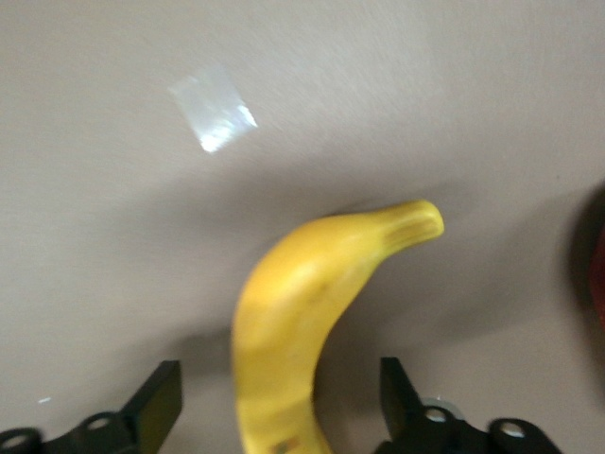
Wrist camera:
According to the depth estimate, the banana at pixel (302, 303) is 13.6 cm from the camera.
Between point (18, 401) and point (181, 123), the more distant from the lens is point (18, 401).
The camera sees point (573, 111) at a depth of 15.5 cm.
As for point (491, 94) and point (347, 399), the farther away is point (347, 399).
